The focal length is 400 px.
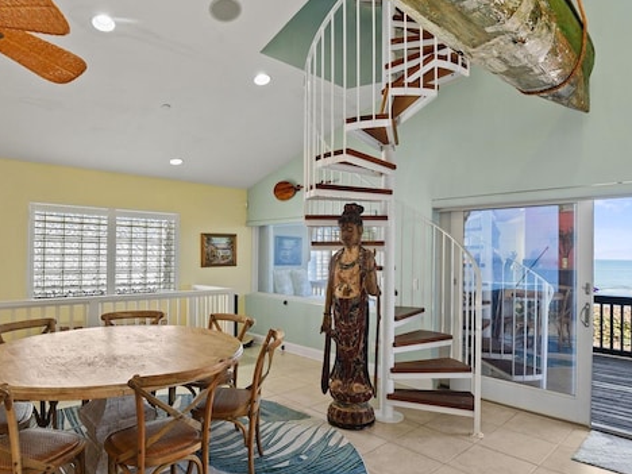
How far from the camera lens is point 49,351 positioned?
2.23m

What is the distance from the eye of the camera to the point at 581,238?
10.8 ft

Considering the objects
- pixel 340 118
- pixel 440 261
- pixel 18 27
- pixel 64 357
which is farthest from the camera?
pixel 340 118

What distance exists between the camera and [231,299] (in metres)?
4.72

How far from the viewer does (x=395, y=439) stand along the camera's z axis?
9.64 feet

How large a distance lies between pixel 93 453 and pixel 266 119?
361cm

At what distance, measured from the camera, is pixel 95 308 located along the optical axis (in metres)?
3.75

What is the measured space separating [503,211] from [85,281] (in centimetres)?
485

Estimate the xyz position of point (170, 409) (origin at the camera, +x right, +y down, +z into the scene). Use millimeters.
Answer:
(-641, 764, 1700)

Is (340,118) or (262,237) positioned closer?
(340,118)

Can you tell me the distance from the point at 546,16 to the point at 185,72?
292cm

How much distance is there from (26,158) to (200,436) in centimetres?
409

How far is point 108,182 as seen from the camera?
507 centimetres

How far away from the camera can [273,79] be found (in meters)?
3.99

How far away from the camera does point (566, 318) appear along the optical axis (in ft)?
11.1

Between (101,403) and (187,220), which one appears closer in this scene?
(101,403)

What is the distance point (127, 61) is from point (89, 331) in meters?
2.24

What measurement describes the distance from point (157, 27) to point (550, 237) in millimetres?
3693

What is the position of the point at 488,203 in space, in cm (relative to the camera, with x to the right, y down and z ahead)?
(159, -31, 370)

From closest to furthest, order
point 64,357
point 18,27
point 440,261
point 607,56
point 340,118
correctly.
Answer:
1. point 18,27
2. point 64,357
3. point 607,56
4. point 440,261
5. point 340,118

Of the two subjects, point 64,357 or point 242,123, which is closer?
point 64,357

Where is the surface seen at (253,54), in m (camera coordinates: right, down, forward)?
(-0.57, -1.64, 3.65)

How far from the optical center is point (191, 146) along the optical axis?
4.80m
